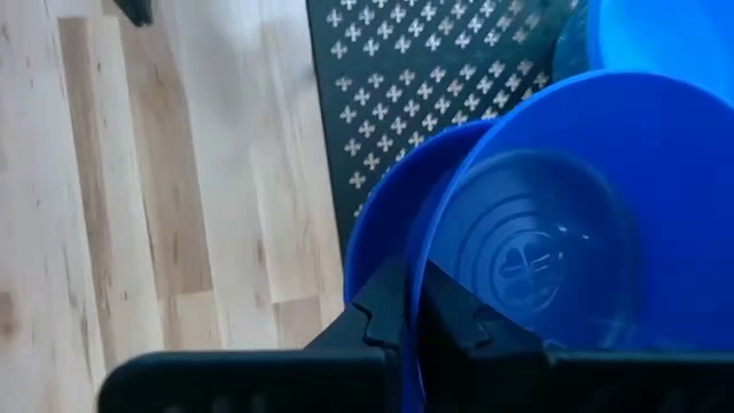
The surface at (x=375, y=163) vs the surface at (x=604, y=342): how much deeper into the scene is the first? -> about 38 millimeters
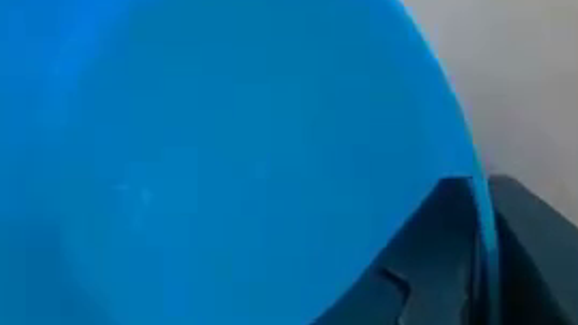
The surface at (x=252, y=298) vs the surface at (x=452, y=272): how much deeper into the scene is the first? -> about 71 millimeters
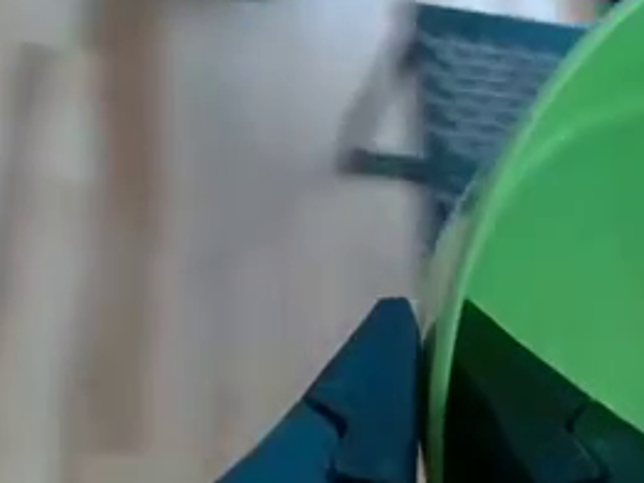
The surface at (x=355, y=18) vs the surface at (x=494, y=417): how much deeper into the scene is the first? -> about 454 millimeters
